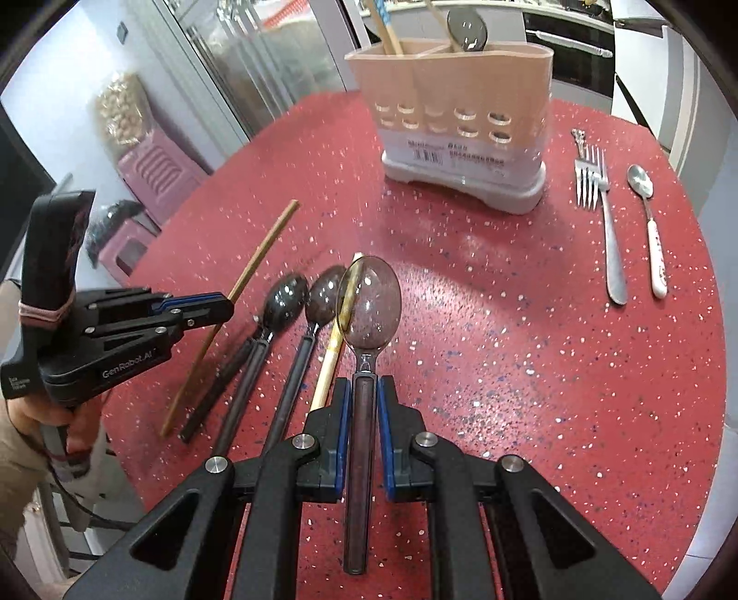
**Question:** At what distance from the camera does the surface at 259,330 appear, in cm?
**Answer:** Approximately 21.0cm

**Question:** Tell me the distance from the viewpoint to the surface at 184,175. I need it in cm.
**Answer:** Approximately 109.6cm

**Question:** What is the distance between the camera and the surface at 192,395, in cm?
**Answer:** Approximately 20.3cm

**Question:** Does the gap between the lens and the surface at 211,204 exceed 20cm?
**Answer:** Yep

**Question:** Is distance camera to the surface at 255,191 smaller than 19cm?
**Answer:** Nope

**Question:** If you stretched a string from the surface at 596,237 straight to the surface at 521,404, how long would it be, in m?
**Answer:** Approximately 0.150m

